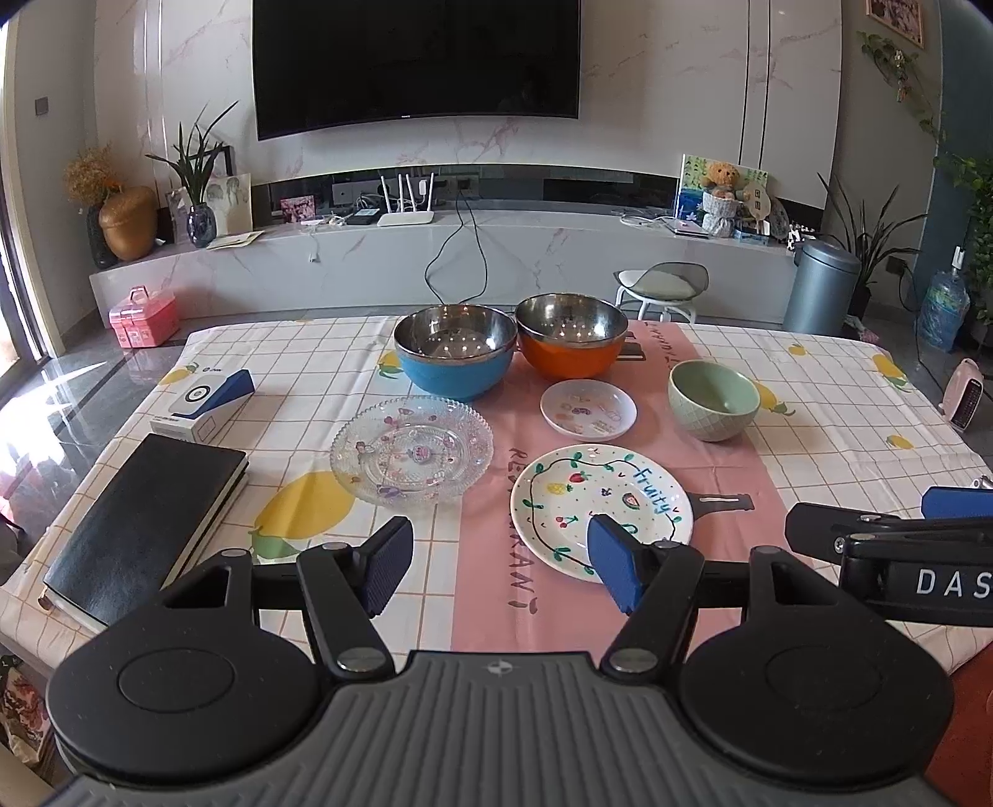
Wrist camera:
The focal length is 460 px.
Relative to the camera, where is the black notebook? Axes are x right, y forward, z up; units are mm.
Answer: -296, 300, -91
